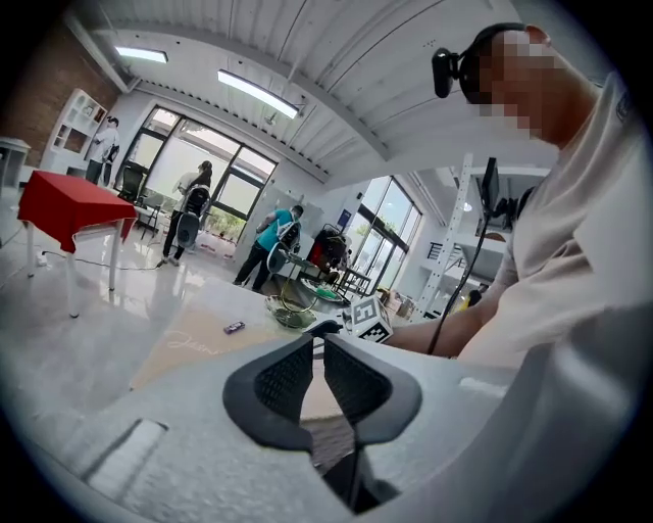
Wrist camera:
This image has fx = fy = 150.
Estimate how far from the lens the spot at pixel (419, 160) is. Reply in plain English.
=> 1.57 m from the camera.
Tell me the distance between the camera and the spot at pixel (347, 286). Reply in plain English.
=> The spot at pixel (347, 286) sits about 4.35 m away.
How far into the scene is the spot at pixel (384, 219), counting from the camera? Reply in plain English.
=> Maybe 5.13 m.
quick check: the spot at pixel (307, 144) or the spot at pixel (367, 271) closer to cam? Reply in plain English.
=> Looks like the spot at pixel (307, 144).
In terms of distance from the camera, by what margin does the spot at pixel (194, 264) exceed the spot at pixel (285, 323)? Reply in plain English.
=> Around 1.63 m, I think.
